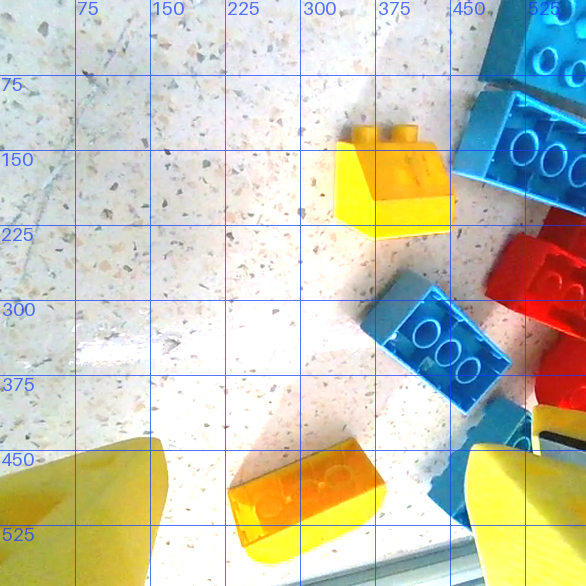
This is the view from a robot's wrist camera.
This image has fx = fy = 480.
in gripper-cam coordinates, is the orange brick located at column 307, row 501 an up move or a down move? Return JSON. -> {"value": "down"}
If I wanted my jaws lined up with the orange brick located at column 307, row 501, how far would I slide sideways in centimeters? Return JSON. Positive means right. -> {"right_cm": -0.3}
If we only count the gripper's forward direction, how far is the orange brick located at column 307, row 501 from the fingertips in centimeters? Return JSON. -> {"value_cm": 7.0}
